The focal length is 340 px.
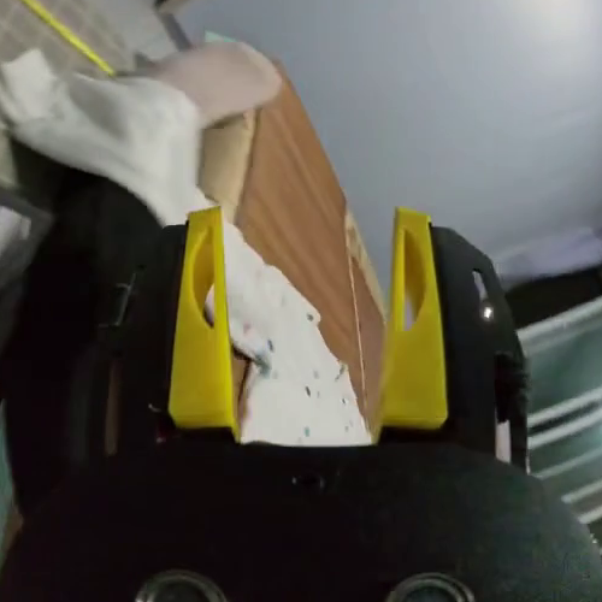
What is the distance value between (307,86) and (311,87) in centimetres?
2.3

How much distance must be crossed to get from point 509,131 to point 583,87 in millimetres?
641

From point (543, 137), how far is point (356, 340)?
6.518 ft

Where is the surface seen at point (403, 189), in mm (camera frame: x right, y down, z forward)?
(747, -778, 2279)

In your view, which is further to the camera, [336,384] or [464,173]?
[464,173]

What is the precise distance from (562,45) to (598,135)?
0.840 meters

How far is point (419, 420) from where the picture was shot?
0.069 metres

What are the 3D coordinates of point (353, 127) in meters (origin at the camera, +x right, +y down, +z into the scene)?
(0.331, -1.071, 1.909)

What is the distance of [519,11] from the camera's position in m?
1.165

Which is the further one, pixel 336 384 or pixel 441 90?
pixel 441 90

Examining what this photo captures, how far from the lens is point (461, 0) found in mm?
1192

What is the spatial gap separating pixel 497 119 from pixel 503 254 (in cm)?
137.4

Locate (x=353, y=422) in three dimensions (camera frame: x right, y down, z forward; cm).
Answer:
(15.0, 36.2, 99.1)

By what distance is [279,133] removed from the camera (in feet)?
3.129

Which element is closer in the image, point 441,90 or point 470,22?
point 470,22

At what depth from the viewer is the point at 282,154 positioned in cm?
93.6

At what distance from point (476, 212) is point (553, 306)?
109.1 centimetres

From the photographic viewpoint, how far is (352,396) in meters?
1.038

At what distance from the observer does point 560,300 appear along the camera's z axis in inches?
95.79

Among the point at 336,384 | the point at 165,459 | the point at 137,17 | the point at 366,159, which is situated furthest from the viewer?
the point at 366,159

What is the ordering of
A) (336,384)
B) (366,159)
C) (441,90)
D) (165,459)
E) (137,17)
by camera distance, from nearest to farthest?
(165,459) → (336,384) → (137,17) → (441,90) → (366,159)

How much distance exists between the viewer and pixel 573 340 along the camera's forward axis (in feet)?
7.504

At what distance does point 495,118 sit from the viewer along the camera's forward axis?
1.743 meters
